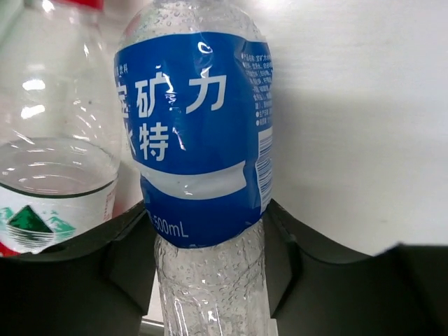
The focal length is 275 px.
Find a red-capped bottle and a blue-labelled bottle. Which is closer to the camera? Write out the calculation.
Red-capped bottle: pixel (56, 140), depth: about 13.8 cm
Blue-labelled bottle: pixel (197, 133), depth: about 9.0 cm
Comparison: 9.0 < 13.8
Answer: blue-labelled bottle
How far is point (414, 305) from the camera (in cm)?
3.6
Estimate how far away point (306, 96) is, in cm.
14.7
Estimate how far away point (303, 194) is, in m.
0.171
